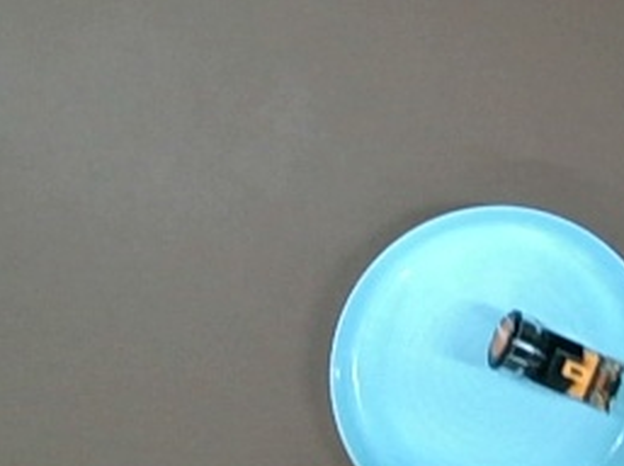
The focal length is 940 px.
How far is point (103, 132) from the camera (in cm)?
54.2
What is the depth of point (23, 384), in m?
0.53
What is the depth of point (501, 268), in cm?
53.0
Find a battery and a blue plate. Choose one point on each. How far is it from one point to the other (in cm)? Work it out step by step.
Battery: at (557, 365), depth ≈ 49.6 cm
Blue plate: at (435, 459), depth ≈ 52.3 cm
Gap across the image ≈ 8.5 cm
Depth gap = 52.3 - 49.6 = 2.7 cm
Straight-line distance = √(gap across the image² + depth gap²) = √(8.5² + 2.7²) = 8.9 cm
